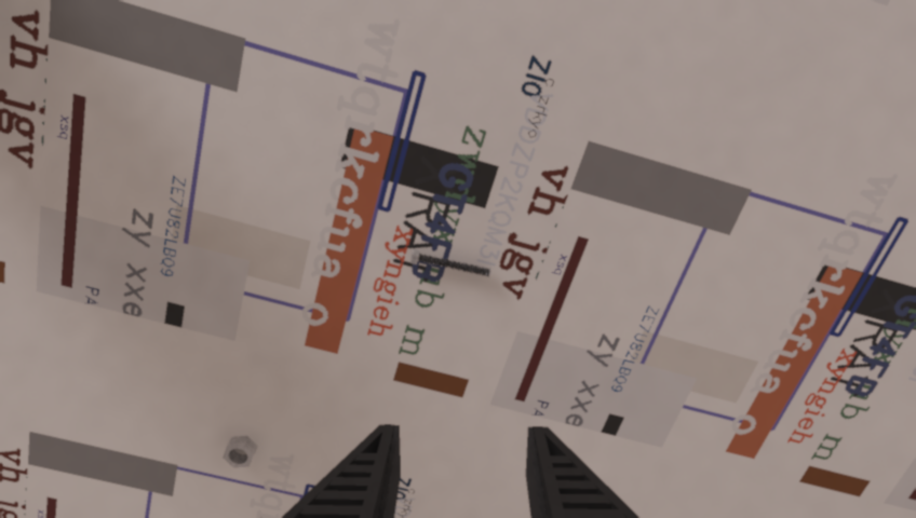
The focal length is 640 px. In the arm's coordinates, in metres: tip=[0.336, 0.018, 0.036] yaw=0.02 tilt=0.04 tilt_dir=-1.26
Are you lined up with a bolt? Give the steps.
Bolt: at (448, 263)
Going straight down, the gripper lands at: (462, 281)
Error right in the image ≈ -0.005 m
Error up in the image ≈ 0.008 m
Image right, in the arm's axes = (cos(yaw), sin(yaw)) = (cos(0.02), sin(0.02)) = (1.000, 0.020)
Image up, in the arm's axes = (-sin(yaw), cos(yaw)) = (-0.020, 1.000)
Move = error right × image right + error up × image up = -0.005 × (1.000, 0.020) + 0.008 × (-0.020, 1.000) = (-0.005, 0.008) m
Goal = tip + move = (0.336, 0.018) + (-0.005, 0.008) = (0.331, 0.026) m
Length of the move = √((-0.005)² + 0.008²) = 0.009 m
Lined up (within 0.02 m)? 0.009 < 0.02, so yes
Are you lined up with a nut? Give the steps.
Nut: at (237, 457)
Going straight down, the gripper lands at: (462, 281)
Error right in the image ≈ -0.079 m
Error up in the image ≈ -0.067 m
Image right, in the arm's axes = (cos(yaw), sin(yaw)) = (cos(0.02), sin(0.02)) = (1.000, 0.020)
Image up, in the arm's axes = (-sin(yaw), cos(yaw)) = (-0.020, 1.000)
Move = error right × image right + error up × image up = -0.079 × (1.000, 0.020) + (-0.067) × (-0.020, 1.000) = (-0.078, -0.069) m
Goal = tip + move = (0.336, 0.018) + (-0.078, -0.069) = (0.258, -0.051) m
Length of the move = √((-0.078)² + (-0.069)²) = 0.104 m
Lined up (within 0.02 m)? 0.104 ≥ 0.02, so no
